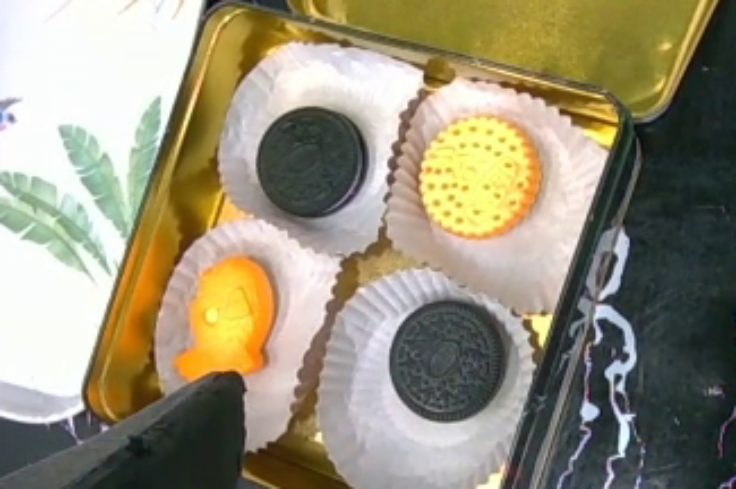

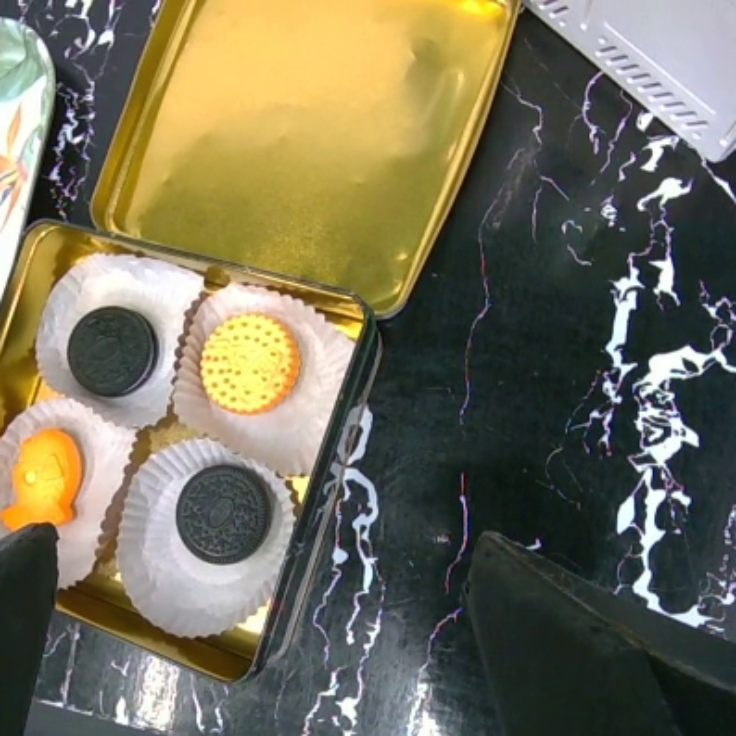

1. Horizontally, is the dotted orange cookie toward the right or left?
Left
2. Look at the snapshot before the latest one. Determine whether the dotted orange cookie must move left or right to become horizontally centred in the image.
Left
